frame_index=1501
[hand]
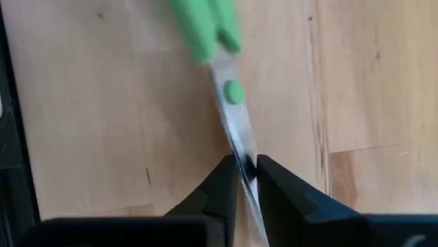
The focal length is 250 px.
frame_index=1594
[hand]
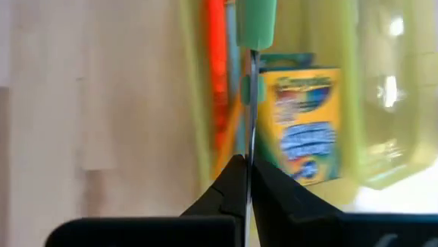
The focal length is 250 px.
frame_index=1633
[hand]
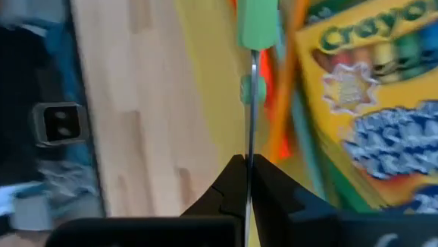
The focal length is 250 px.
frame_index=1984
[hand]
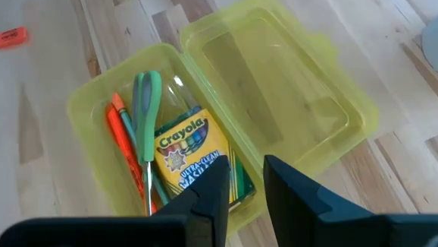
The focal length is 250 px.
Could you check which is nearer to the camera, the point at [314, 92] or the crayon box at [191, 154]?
The crayon box at [191, 154]
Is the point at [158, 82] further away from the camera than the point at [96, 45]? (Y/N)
N
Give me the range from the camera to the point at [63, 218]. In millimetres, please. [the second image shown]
176 millimeters
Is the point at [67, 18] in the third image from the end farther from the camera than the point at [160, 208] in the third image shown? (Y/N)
N
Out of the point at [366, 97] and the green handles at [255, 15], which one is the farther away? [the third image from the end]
The point at [366, 97]
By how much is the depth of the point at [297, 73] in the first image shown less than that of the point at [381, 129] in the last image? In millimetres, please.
153 millimeters
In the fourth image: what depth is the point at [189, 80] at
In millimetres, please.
302 millimeters
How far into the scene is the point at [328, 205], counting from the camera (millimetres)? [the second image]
63 millimeters
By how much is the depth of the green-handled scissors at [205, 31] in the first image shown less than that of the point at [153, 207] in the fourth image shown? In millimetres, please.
155 millimeters
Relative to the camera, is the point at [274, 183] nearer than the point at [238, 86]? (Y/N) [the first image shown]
Y
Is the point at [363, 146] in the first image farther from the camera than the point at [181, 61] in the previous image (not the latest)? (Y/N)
N
